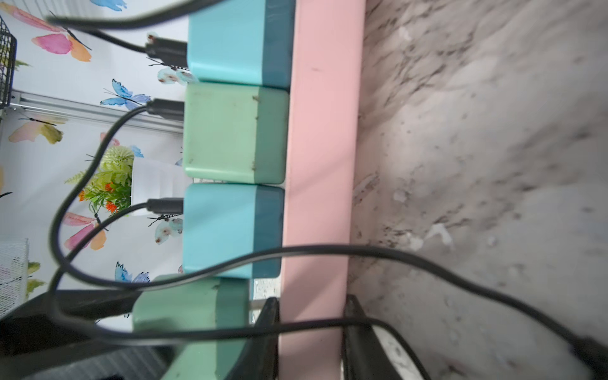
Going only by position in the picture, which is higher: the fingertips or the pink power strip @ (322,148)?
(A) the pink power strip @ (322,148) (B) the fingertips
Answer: A
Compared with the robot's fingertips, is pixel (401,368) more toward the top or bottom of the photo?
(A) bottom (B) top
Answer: A
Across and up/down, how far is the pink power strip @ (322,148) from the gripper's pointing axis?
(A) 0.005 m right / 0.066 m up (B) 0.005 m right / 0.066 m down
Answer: A
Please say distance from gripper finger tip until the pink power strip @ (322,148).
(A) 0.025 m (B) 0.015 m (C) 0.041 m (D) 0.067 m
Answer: D
